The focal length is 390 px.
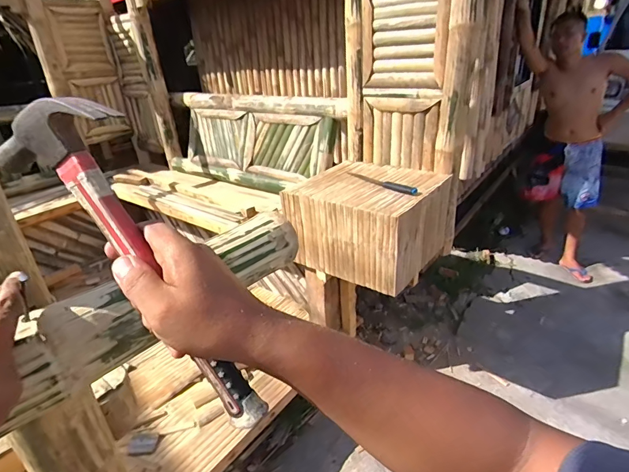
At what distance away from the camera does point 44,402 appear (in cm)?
35.6

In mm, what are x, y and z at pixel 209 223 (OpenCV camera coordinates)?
(-512, -61, 1893)

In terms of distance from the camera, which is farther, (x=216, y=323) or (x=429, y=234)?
(x=429, y=234)

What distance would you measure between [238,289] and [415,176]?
134.2cm

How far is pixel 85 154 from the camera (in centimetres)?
27.3

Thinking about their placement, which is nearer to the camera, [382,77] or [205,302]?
[205,302]

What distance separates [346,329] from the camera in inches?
70.41

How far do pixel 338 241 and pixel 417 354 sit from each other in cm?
91.6

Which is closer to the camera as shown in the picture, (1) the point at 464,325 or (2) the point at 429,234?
(2) the point at 429,234

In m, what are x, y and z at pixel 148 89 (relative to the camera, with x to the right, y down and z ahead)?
(-1.074, -0.952, 2.514)

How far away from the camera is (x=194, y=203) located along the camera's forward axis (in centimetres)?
201.6

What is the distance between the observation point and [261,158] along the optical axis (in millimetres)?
2148

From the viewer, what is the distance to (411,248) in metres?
1.321

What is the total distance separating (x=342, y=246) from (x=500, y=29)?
141.1cm

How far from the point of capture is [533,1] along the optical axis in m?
2.013

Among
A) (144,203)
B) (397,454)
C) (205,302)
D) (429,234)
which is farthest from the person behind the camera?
(144,203)

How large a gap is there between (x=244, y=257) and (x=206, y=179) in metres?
1.944

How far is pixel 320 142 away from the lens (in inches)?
74.85

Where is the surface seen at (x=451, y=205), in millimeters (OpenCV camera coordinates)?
(539, -119, 1510)

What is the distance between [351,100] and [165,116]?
150.1cm

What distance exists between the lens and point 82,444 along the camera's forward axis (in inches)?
20.05

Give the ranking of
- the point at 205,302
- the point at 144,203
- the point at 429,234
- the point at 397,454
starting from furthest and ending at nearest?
the point at 144,203 → the point at 429,234 → the point at 397,454 → the point at 205,302

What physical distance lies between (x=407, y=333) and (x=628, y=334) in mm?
1144
